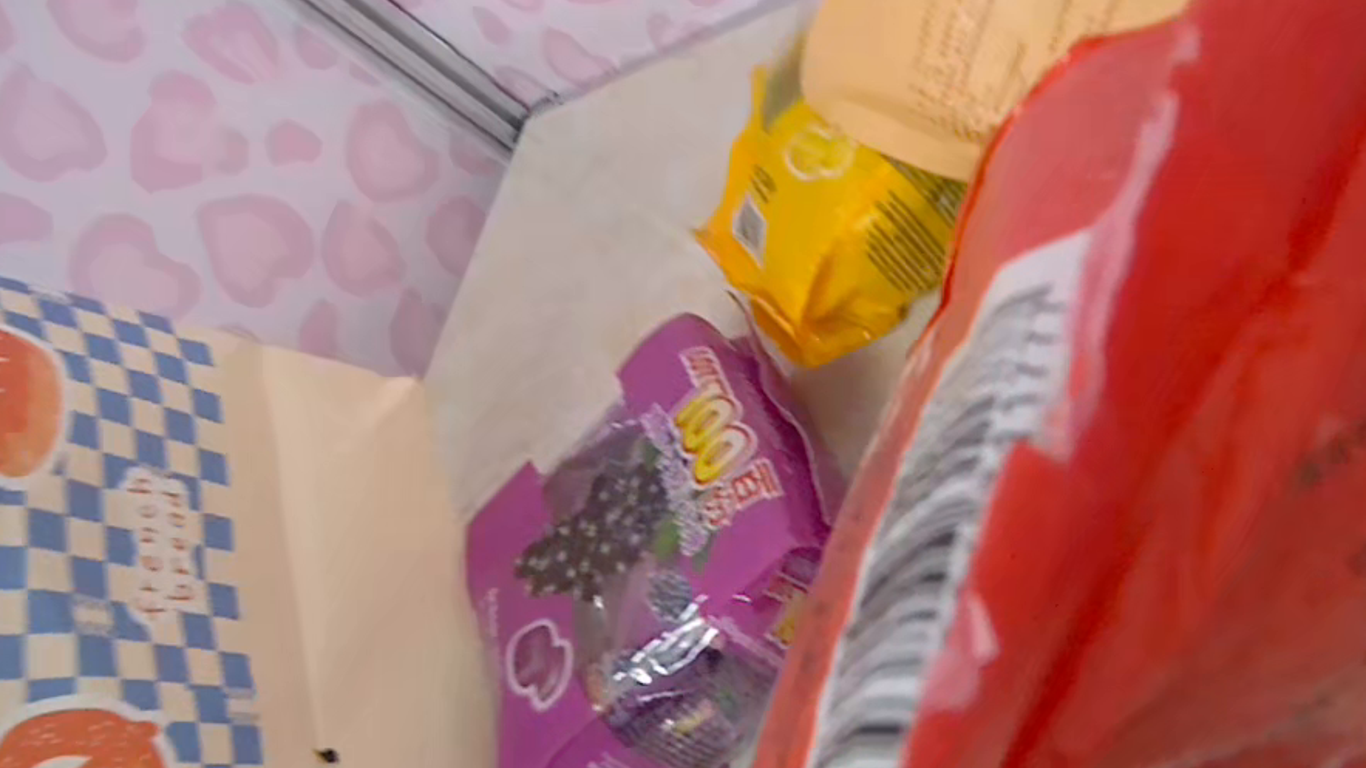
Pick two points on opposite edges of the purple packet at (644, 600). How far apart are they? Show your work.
Real size ≈ 14.4 cm
Endpoints: (497, 751), (806, 435)
Size in pixels = √((806 - 497)² + (751 - 435)²) = 442 px
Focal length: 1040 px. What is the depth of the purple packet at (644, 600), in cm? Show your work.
Depth = focal length · real size / size in pixels = 1040 · 14.4 / 442 = 33.9 cm
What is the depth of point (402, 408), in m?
0.444
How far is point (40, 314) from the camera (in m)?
0.338
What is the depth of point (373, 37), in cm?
75.8
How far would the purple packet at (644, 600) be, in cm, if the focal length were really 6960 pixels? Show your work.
Depth = focal length · real size / size in pixels = 6960 · 14.4 / 442 = 226.8 cm
